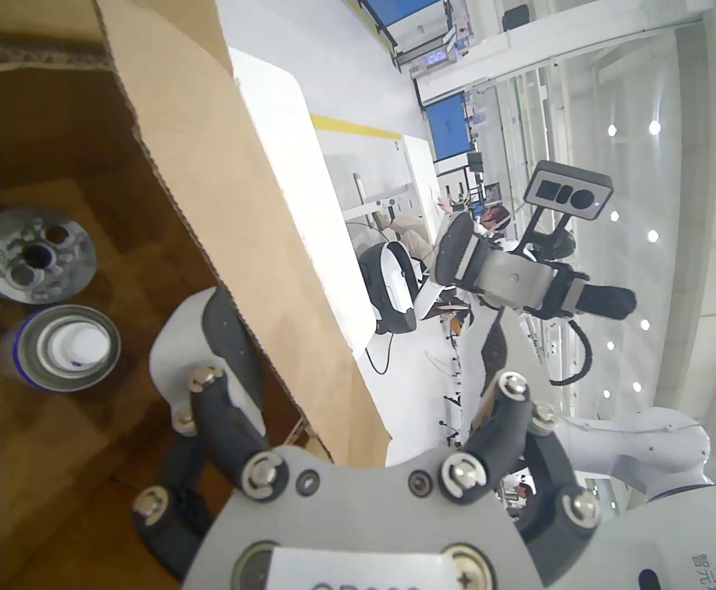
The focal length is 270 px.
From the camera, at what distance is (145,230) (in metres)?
0.247

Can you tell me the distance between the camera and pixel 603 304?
17.3 centimetres

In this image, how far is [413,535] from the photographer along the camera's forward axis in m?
0.051

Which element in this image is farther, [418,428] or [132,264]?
[418,428]

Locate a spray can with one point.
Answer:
[67,349]

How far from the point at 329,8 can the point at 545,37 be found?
169.69 inches

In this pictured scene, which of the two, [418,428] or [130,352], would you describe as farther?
[418,428]

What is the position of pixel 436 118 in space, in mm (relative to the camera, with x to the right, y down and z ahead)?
(1552, -3910, 5783)

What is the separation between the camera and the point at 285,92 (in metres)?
0.490

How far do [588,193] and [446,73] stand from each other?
665.6cm

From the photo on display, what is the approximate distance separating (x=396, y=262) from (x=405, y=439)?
64.77 inches

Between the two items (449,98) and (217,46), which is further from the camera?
(449,98)

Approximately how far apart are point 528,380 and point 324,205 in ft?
1.824

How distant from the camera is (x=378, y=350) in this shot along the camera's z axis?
2.252 meters

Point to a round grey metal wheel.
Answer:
[42,262]

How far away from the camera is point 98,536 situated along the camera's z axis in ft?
0.490

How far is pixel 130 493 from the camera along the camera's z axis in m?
0.181

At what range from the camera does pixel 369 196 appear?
8.411 ft

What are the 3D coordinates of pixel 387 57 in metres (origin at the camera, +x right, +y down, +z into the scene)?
(0.326, -3.716, 4.013)
